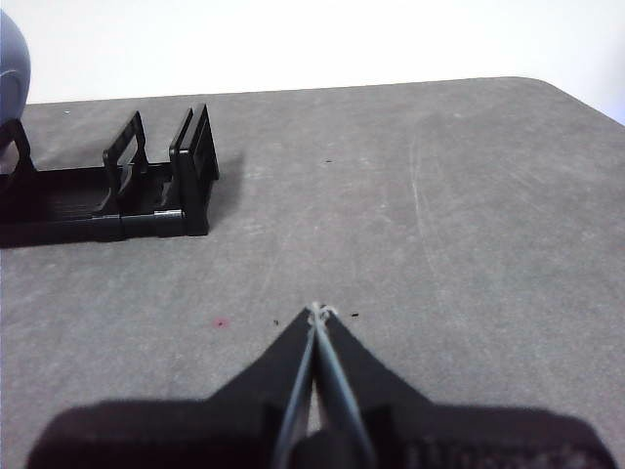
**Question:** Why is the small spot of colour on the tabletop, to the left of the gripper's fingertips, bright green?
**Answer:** The spot is not green; it is pinkish red.

**Question:** please estimate depth for the point @ (13, 77)
Give it in meters. Digits only.
**Answer:** 0.372

**Question:** Answer this for the image: point (135, 170) closer to the camera than point (591, 359)?
**Answer:** no

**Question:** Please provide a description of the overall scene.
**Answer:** A grey, lightly worn tabletop fills most of the view against a plain white background. A black rack with upright dividers stands on the left, and part of a rounded, bluish-grey object is visible above it at the edge of the photo. The dark gripper extends into view from the bottom, with its two fingers meeting near the centre.

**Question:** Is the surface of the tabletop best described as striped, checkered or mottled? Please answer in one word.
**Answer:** Mottled

**Question:** How far are the point @ (13, 77) and point (135, 170) from each other, in meters? Digits only.
**Answer:** 0.121

